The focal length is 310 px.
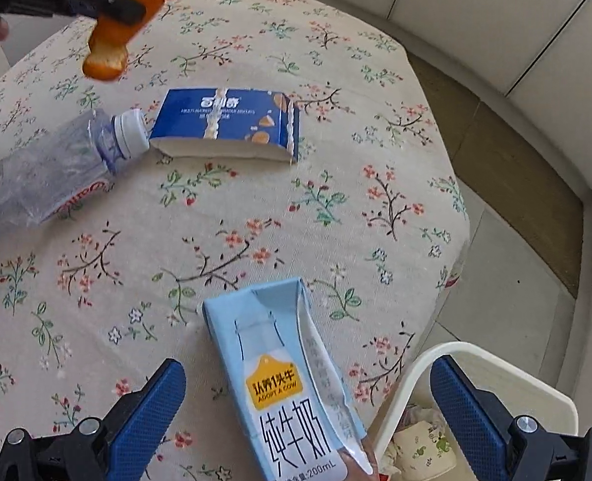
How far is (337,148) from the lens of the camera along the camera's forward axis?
0.727 ft

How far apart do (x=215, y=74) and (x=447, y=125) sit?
61.8 cm

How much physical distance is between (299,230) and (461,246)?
0.132 metres

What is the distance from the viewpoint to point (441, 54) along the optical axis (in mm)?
700

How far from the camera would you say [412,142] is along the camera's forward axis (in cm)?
25.4

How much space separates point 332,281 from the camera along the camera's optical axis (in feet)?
0.590

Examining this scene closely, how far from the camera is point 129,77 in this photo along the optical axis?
0.234m

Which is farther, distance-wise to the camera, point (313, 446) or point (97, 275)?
point (97, 275)

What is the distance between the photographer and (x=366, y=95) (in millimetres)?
258

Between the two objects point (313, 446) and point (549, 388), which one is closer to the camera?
point (313, 446)

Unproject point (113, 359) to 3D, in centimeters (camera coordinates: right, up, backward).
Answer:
(-10.8, -6.5, -14.4)

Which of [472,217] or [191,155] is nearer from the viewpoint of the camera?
[191,155]

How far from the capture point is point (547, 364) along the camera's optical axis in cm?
44.4

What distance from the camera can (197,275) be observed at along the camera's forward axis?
17.1 cm

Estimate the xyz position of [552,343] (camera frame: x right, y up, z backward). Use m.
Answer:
(0.564, -0.206, -0.465)

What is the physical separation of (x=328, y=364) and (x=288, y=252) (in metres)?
0.073

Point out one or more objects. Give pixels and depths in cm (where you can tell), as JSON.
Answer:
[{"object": "light-blue milk carton", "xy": [287, 396], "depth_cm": 12.8}, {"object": "mat", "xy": [503, 158], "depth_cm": 64.5}, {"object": "crushed clear plastic bottle", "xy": [42, 178]}, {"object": "blue biscuit box", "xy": [228, 123], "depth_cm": 19.6}, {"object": "floral cloth", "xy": [265, 227], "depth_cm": 18.8}]

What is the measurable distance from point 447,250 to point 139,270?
0.208 meters
